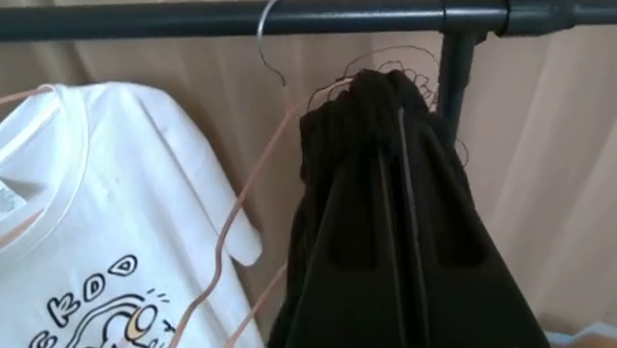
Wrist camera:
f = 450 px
What's the distance from my viewpoint to pixel [597, 255] (centimeters)? Roughly is fine. Say it as you would aloud.
=> ninety-five centimetres
Distance of pixel [592, 264] from camera < 50 centimetres?
=> no
What's the range from the camera to pixel [407, 15] (centimeters)? Roughly is fine. Say it as you would aloud.
=> twenty-seven centimetres
Guess how far pixel [455, 30] is from the lens. [centimeters] Roughly is fine. Say it as you would aloud.
=> twenty-eight centimetres
hey which is further back, pixel [308, 345] or pixel [608, 311]
=> pixel [608, 311]
